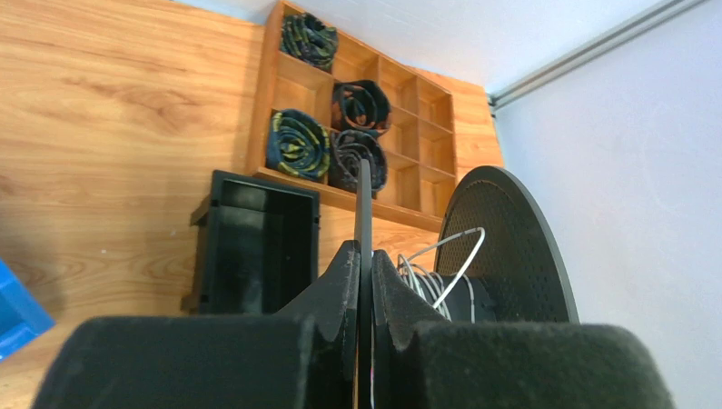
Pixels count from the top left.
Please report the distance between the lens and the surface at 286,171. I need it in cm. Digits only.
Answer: 44.9
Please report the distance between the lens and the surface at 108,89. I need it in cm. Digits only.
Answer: 42.0
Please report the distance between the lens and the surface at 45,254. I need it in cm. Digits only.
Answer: 35.2
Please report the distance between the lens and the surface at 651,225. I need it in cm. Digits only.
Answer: 70.4
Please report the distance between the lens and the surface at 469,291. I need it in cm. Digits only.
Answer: 20.6
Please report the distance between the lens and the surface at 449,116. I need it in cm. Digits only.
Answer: 71.1
